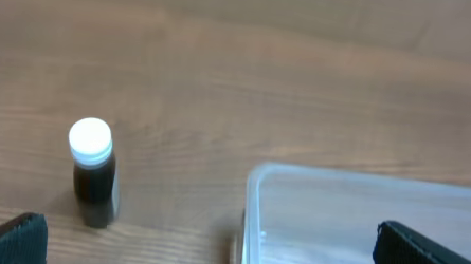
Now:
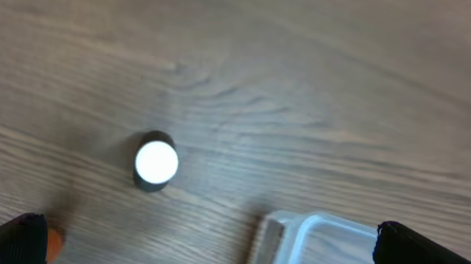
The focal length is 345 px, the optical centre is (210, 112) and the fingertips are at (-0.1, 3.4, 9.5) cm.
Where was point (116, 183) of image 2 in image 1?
[64, 231]
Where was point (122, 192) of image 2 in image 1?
[71, 240]
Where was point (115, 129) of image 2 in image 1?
[61, 181]
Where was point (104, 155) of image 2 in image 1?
[50, 207]
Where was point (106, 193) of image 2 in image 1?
[53, 244]
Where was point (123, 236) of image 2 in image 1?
out of view
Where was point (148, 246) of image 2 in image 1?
out of view
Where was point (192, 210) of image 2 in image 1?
[153, 245]
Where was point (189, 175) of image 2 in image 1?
[144, 210]
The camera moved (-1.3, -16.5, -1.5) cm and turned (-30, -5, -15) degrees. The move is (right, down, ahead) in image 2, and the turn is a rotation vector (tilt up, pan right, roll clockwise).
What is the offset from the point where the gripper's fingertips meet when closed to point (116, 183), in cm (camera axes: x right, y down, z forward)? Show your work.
Same point in image 1: (64, 231)
Lens distortion: small
Without the rotation = (64, 231) rotated by (30, 5, 15) degrees = (99, 10)
Shift in y = 10 − 183 = -173 px
Pixels from centre = 10 − 112 = -102 px
Depth = (focal length × move down − pixels from centre × move ahead) / shift = (345 × (-16.5) − (-102) × (-1.5)) / (-173) = (-5692.5 − 153) / (-173) = -5845.5 / (-173) = 33.8 cm
Right of the camera = (x − centre x) × depth / focal length = (116 − 210) × 33.8 / 345 = -9.2 cm
Down from the camera = (y − centre y) × depth / focal length = (183 − 112) × 33.8 / 345 = 7.0 cm
Offset = (right, down, depth) − fingertips = (-9.2, 7.0, 33.8) − (-0.1, 3.4, 9.5) = (-9.1, 3.6, 24.3) cm
Between the fingers? no
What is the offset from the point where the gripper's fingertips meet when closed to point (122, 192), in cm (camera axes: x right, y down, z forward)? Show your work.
Same point in image 1: (71, 240)
Lens distortion: small
Without the rotation = (71, 240) rotated by (30, 5, 15) degrees = (105, 20)
Shift in y = 20 − 192 = -172 px
Pixels from centre = 20 − 112 = -92 px
Depth = (focal length × move down − pixels from centre × move ahead) / shift = (345 × (-16.5) − (-92) × (-1.5)) / (-172) = (-5692.5 − 138) / (-172) = -5830.5 / (-172) = 33.9 cm
Right of the camera = (x − centre x) × depth / focal length = (122 − 210) × 33.9 / 345 = -8.6 cm
Down from the camera = (y − centre y) × depth / focal length = (192 − 112) × 33.9 / 345 = 7.9 cm
Offset = (right, down, depth) − fingertips = (-8.6, 7.9, 33.9) − (-0.1, 3.4, 9.5) = (-8.5, 4.5, 24.4) cm
Between the fingers? no
